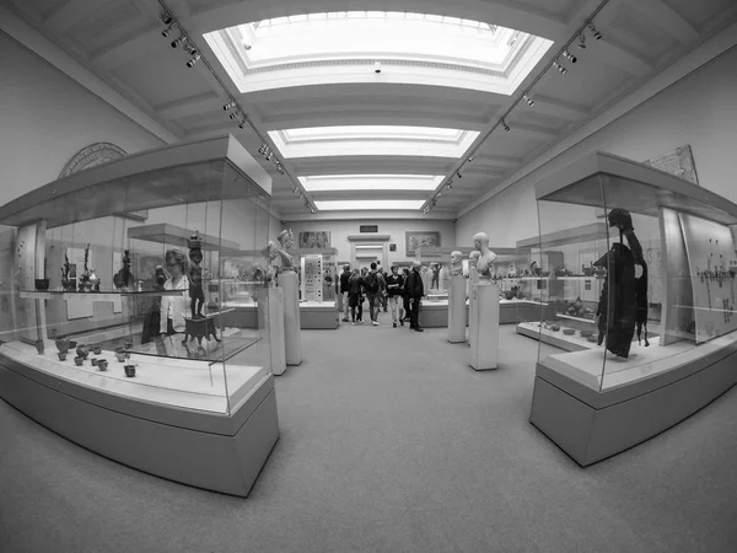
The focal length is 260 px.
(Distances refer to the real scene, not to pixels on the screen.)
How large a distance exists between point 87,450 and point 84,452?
3cm

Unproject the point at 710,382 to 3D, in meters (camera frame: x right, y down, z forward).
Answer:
(3.62, 1.12, 2.76)

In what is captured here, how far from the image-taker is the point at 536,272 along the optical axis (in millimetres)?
5555

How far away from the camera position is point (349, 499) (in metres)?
1.69

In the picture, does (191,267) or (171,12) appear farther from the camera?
(171,12)

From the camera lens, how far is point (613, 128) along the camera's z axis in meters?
6.45

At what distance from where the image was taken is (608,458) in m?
2.03

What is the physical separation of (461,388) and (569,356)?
1.36 meters

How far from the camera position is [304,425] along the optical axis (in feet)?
8.48

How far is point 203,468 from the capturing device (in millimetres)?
1715

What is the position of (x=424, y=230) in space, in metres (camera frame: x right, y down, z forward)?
(3.57, -2.95, 16.69)

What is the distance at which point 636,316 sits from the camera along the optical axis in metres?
2.53

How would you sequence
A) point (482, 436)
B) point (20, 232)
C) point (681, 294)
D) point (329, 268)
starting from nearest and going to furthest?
point (482, 436)
point (681, 294)
point (20, 232)
point (329, 268)

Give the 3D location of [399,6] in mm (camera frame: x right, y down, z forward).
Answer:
(491, -4230, 4094)

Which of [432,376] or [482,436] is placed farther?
[432,376]

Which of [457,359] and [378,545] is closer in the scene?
[378,545]

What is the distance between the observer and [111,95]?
5598mm

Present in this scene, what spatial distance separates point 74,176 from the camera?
2.37 metres

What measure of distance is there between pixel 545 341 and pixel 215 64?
742cm

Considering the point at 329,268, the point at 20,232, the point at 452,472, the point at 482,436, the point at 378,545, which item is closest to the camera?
the point at 378,545

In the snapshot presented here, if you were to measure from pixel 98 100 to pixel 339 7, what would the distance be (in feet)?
17.7

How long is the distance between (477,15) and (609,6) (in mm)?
2043

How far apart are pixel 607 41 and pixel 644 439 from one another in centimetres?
653
